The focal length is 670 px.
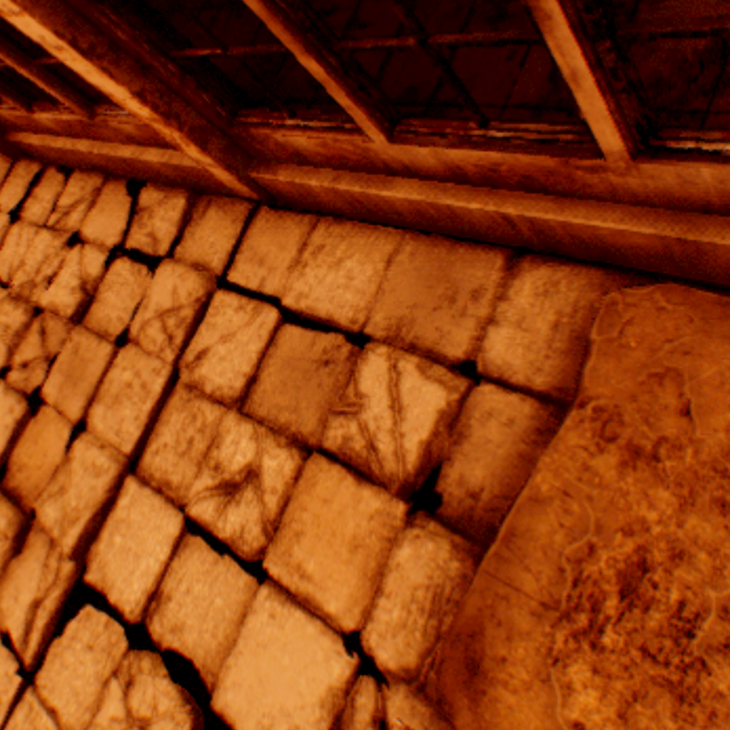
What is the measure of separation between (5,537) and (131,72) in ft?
13.7

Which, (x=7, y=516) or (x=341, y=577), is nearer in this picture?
(x=341, y=577)

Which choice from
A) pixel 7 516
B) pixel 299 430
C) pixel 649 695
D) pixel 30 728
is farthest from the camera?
pixel 7 516

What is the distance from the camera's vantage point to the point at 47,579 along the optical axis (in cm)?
551

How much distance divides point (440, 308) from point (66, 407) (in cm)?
371

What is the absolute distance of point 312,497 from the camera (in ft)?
14.7

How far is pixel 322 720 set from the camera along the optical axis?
400 cm

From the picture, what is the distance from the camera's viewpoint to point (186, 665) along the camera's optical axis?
460 cm

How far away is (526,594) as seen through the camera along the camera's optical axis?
3.22m

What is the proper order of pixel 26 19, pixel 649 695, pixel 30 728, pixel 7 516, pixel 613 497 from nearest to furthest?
pixel 649 695
pixel 613 497
pixel 26 19
pixel 30 728
pixel 7 516

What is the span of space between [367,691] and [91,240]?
5.12 m

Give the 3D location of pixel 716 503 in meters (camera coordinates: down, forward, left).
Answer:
(0.51, 3.01, -1.35)

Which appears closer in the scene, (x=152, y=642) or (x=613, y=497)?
(x=613, y=497)

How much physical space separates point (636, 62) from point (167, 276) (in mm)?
3993

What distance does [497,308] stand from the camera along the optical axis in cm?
421

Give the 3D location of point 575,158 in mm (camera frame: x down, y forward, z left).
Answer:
(-1028, 3351, -1010)

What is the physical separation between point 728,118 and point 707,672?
8.13 ft

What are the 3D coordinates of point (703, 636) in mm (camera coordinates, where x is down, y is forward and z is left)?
(962, 2893, -1215)

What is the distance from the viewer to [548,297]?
4.06 meters

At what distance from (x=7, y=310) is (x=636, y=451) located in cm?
654

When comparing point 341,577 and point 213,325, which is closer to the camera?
point 341,577

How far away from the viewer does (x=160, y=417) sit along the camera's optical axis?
548 centimetres

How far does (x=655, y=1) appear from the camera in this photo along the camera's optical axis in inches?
153
